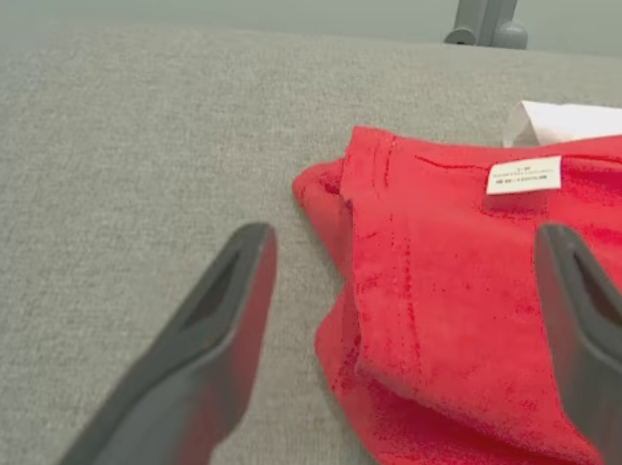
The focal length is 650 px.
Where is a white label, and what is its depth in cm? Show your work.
Position in the image: (529, 174)
Endpoints: (488, 179), (559, 172)
Span in pixels = √((559 − 488)² + (179 − 172)²) = 71 px
Physical span ≈ 2.7 cm
Distance from the camera = focal length × physical span ÷ span in pixels = 650 × 2.7 ÷ 71 = 24.7 cm
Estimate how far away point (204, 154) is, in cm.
27.7
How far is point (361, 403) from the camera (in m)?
0.194
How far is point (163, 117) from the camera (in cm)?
29.6
